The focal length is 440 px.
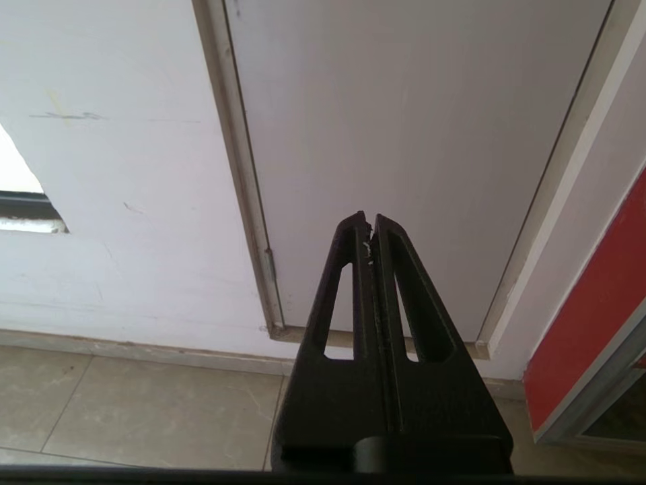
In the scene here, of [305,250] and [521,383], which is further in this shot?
[521,383]

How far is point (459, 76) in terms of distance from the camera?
632 millimetres

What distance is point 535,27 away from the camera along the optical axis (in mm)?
572

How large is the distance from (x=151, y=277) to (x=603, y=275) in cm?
94.0

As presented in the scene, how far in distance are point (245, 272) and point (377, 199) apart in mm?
353

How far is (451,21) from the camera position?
22.87 inches

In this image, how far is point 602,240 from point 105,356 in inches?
53.05

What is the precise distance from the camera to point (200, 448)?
1.152m

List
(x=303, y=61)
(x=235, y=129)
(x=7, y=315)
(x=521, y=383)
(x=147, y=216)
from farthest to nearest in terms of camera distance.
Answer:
(x=7, y=315) > (x=521, y=383) > (x=147, y=216) > (x=235, y=129) > (x=303, y=61)

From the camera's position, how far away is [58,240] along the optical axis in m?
0.983

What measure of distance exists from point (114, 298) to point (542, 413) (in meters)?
1.062

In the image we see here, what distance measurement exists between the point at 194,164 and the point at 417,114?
0.393m

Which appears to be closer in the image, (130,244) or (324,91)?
(324,91)

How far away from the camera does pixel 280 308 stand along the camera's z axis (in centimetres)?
112.2

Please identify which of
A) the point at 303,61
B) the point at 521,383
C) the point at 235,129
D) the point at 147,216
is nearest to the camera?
the point at 303,61

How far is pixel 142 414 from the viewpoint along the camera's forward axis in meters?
1.220

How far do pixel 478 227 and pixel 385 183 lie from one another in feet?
0.681

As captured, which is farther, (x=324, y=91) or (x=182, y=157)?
(x=182, y=157)

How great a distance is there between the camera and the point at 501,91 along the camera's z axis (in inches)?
25.21

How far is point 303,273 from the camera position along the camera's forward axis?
3.297ft

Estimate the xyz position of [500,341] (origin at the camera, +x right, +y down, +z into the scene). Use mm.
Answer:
(426, 236, 1036)

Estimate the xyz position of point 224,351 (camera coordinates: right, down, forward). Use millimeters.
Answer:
(-281, 309, 1254)

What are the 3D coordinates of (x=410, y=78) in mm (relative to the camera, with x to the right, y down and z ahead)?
(130, -243, 644)
